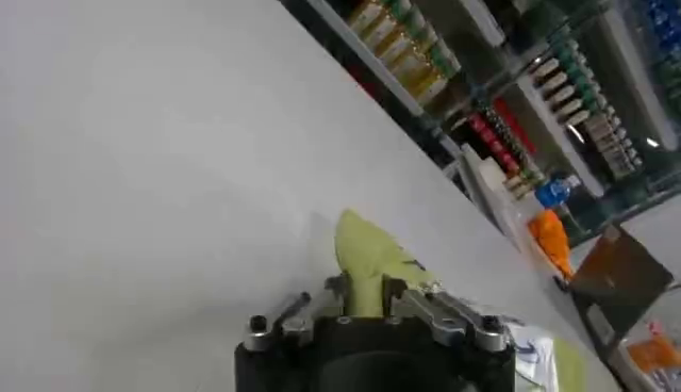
From this vantage point, how far off is the surface at column 533, row 133? In m, please. A rough figure will do.
Answer:
1.8
Guess how far the surface at column 641, row 370 is from the lens. In m, please. A rough figure will do.
Answer:
1.3
From this vantage point, how far off is the surface at column 652, row 167? In m, please. A rough figure will do.
Answer:
1.7
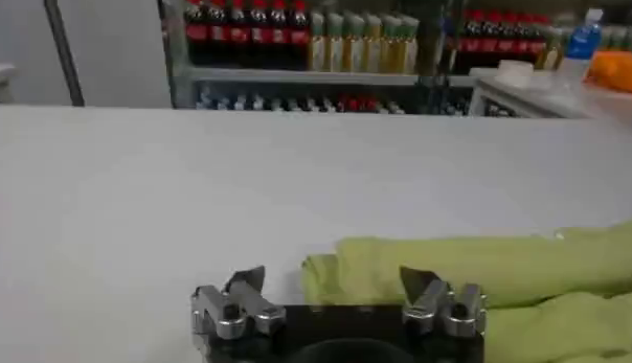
From this vantage point, how far off is the surface at column 621, row 342? In m, please. A rough figure will do.
Answer:
0.2
Guess how far the surface at column 119, row 189 is from the lens. In m, please. A rough figure will do.
Answer:
0.4
From this vantage point, how far off is the surface at column 0, row 251? In m, please. A rough figure will do.
Answer:
0.3
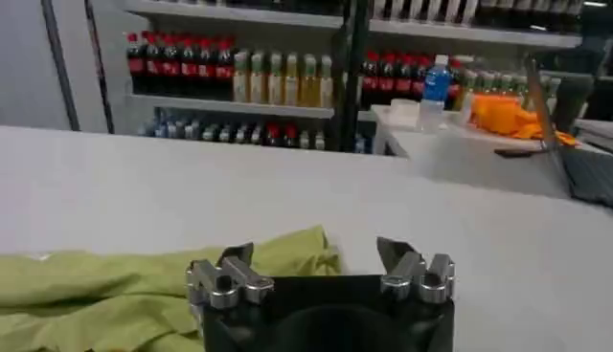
From this vantage point, how far off is the surface at column 17, row 33? In m, please. A rough figure will do.
Answer:
1.8
Guess how far the surface at column 194, row 95 is from the lens. In m, please. A rough figure will do.
Answer:
1.3
From this vantage point, how far off is the surface at column 28, row 99? In m, please. A rough figure will do.
Answer:
1.9
